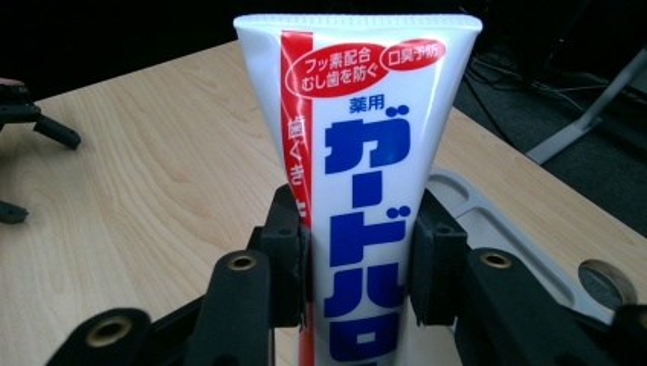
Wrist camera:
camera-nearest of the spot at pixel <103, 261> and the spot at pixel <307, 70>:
The spot at pixel <307, 70>.
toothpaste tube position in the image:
<359, 153>
